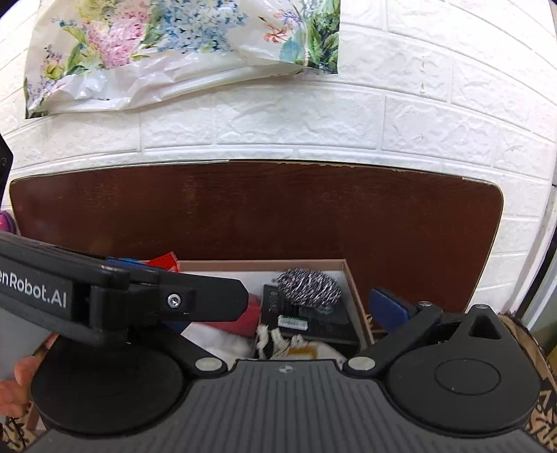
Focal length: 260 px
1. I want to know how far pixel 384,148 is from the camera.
0.291 m
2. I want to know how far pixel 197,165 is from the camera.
0.271 m
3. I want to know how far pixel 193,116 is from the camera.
0.276 m
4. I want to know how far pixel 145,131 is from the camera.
0.280 m
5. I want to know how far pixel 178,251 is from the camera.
0.317 m
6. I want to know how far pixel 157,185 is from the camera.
0.281 m
